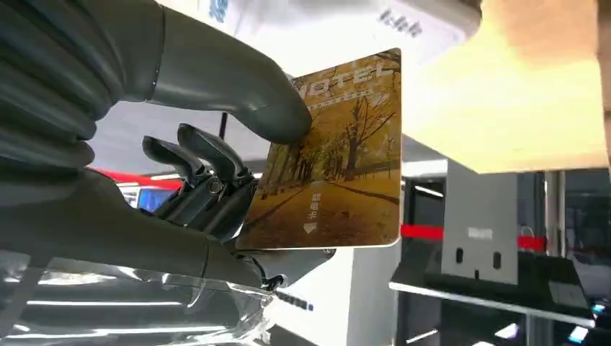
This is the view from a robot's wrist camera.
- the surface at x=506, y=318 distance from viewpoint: 3.2 m
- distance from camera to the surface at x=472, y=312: 3.4 m
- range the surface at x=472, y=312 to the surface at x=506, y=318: 0.3 m
